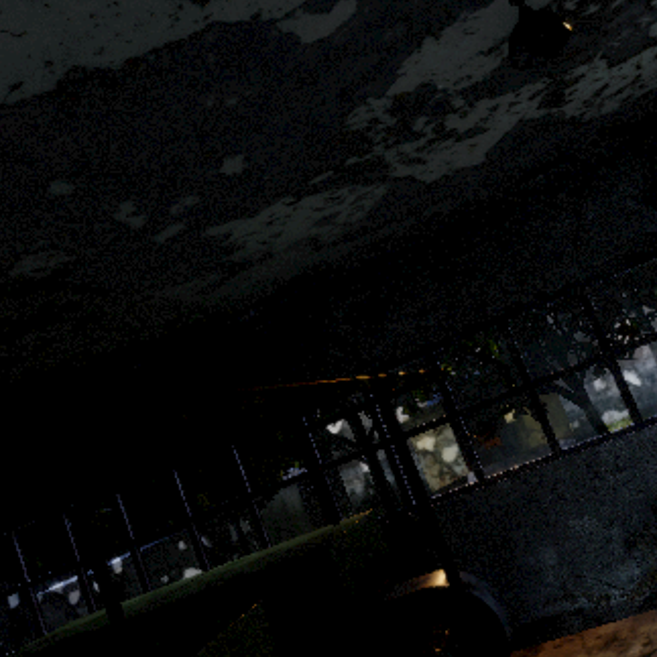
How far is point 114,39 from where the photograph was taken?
13.8 ft

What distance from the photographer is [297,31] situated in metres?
4.71

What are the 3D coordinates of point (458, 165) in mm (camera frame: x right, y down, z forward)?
(1752, -2123, 8498)

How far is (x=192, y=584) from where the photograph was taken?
32.1ft

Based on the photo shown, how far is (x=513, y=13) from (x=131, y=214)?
394 cm

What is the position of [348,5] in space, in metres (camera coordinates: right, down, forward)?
(0.17, -2.25, 4.62)

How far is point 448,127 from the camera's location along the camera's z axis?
720cm

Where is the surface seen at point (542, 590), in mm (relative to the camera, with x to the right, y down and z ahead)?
(3437, 4189, 9950)

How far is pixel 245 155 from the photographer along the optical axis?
620 cm

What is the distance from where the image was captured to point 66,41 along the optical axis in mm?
4080

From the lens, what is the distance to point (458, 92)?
21.3ft

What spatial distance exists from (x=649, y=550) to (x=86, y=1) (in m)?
9.89

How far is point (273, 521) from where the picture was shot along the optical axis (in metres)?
27.9

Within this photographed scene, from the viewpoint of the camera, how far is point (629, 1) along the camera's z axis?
5.91m
